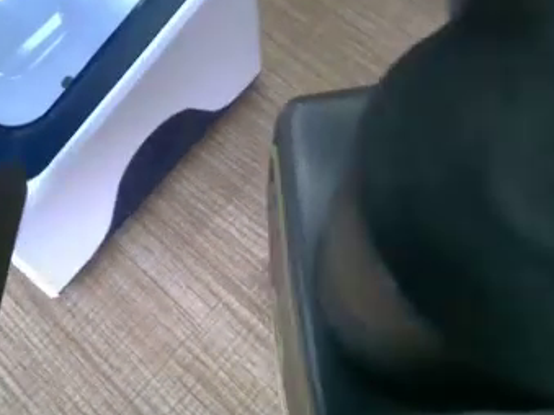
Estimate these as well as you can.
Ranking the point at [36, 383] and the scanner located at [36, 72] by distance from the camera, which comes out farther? the point at [36, 383]
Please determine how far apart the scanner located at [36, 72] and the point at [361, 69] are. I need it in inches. 4.6 in
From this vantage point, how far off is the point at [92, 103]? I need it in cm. 12.6 cm
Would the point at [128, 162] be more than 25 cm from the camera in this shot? no
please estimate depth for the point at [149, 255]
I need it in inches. 6.9 in
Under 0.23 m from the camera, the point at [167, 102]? yes
